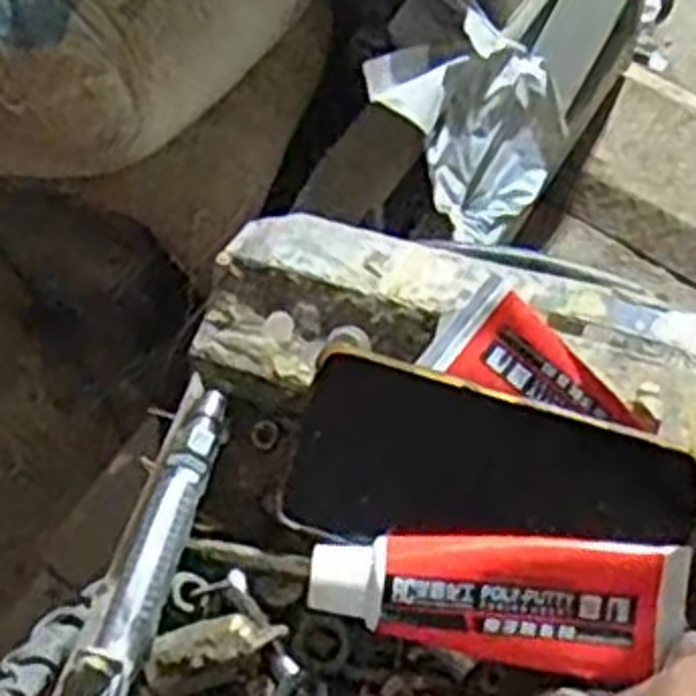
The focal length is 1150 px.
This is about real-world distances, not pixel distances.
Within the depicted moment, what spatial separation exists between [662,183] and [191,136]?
2.054 ft

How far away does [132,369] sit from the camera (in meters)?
1.44

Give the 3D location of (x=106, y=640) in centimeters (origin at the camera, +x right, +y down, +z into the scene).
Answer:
(-8.5, 10.3, 41.4)

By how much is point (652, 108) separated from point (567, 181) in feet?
0.59

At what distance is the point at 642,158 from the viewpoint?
1.50m

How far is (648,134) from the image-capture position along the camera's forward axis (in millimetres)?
1520

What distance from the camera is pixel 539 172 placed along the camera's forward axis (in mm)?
1396

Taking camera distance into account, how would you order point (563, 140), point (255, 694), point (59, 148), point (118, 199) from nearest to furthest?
point (255, 694) < point (59, 148) < point (118, 199) < point (563, 140)

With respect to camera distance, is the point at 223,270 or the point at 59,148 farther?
the point at 59,148

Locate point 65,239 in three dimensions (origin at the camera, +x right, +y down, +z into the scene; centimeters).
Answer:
(-32.9, -12.7, 134.6)

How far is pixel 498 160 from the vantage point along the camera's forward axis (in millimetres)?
1384

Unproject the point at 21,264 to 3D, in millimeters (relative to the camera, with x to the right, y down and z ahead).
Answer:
(-410, -106, 1455)

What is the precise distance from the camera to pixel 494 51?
1324 millimetres

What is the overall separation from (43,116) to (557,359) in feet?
2.09

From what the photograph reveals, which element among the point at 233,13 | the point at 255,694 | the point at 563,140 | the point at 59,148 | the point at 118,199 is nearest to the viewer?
the point at 255,694

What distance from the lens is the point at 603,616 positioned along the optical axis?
44.2cm

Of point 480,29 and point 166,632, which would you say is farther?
point 480,29

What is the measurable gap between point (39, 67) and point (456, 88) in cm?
50.5

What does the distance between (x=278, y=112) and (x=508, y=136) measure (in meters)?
0.28

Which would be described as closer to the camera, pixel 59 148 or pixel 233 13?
pixel 59 148

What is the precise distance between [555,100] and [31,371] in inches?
30.33

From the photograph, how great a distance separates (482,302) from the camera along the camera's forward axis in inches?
19.29

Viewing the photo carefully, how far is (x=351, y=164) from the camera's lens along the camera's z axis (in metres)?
1.25
